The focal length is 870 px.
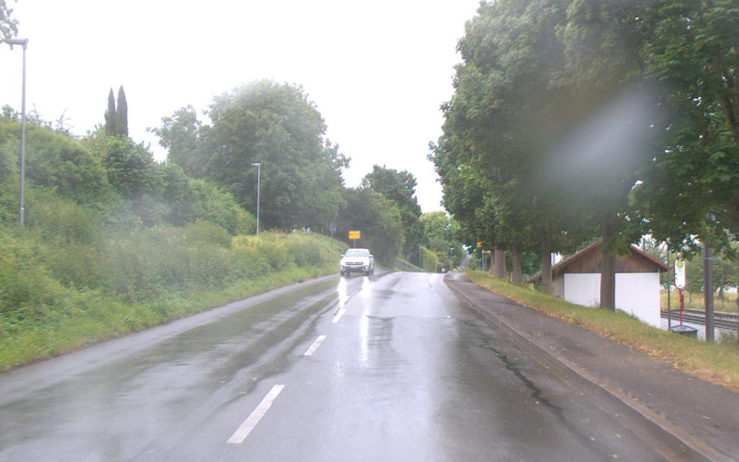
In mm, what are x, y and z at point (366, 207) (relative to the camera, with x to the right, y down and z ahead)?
(-280, -2037, 78531)

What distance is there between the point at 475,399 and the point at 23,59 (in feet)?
53.8

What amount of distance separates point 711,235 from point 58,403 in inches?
566

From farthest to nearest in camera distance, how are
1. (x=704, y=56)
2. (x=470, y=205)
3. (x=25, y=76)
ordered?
(x=470, y=205)
(x=25, y=76)
(x=704, y=56)

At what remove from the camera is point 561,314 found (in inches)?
788

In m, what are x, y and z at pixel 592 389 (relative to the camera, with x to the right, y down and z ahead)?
(2.58, 1.75, 9.96)

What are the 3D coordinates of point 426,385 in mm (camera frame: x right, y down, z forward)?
(667, 1714, 10116)

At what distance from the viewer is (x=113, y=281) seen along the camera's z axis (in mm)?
18325

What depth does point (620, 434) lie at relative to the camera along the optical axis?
750 centimetres

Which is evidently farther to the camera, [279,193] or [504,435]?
[279,193]

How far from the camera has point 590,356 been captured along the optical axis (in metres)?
12.3

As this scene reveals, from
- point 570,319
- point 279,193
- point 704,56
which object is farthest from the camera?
point 279,193

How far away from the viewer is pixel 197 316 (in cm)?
2027

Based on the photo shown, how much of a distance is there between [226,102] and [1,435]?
60.9 m

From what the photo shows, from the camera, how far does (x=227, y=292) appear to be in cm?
2578

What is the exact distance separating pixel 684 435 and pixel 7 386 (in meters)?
7.49

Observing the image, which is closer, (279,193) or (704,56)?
(704,56)

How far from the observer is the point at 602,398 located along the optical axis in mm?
9442

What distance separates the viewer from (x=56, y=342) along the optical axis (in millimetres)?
12922

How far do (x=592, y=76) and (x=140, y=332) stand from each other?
357 inches

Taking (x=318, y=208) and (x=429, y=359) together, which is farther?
(x=318, y=208)

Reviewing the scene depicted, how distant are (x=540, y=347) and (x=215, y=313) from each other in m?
9.69

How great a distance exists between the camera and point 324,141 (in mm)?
77434
